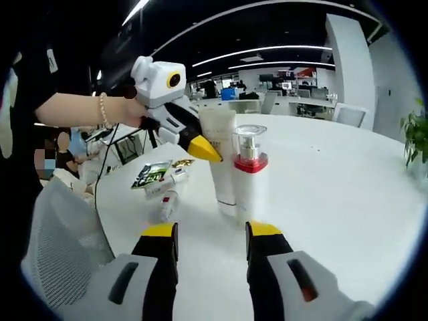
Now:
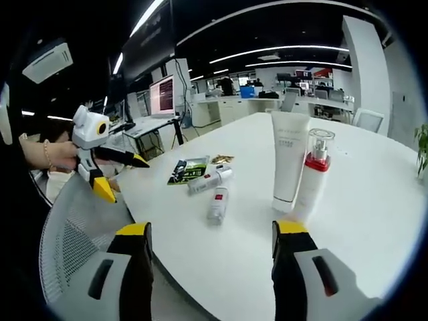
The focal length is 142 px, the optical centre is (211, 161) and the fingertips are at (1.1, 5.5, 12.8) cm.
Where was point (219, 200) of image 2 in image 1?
[166, 203]
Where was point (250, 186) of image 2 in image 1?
[202, 189]
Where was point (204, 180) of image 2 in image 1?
[159, 183]
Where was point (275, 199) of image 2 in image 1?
[219, 203]
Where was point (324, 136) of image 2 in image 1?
[251, 132]
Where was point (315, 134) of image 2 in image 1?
[240, 131]
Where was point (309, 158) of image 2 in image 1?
[237, 158]
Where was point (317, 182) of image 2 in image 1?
[249, 184]
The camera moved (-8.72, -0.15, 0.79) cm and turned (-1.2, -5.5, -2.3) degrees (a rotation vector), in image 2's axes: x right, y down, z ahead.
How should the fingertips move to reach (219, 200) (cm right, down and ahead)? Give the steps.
Match in image 1: (166, 203)
Lens distortion: too large to triangulate
Depth by eye ~ 27.3 cm
Right of the camera ~ 1.6 cm
Down from the camera ~ 7.9 cm
From the fingertips = (right, down, depth) - fingertips = (1.6, 7.9, 27.3) - (1.1, 5.5, 12.8) = (0.5, 2.4, 14.5) cm
Between the fingers? no
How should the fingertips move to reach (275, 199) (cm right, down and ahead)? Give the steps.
Match in image 1: (219, 203)
Lens distortion: too large to triangulate
Depth by eye ~ 24.7 cm
Right of the camera ~ 12.2 cm
Down from the camera ~ 7.4 cm
From the fingertips = (right, down, depth) - fingertips = (12.2, 7.4, 24.7) - (1.1, 5.5, 12.8) = (11.1, 1.9, 11.9) cm
Between the fingers? no
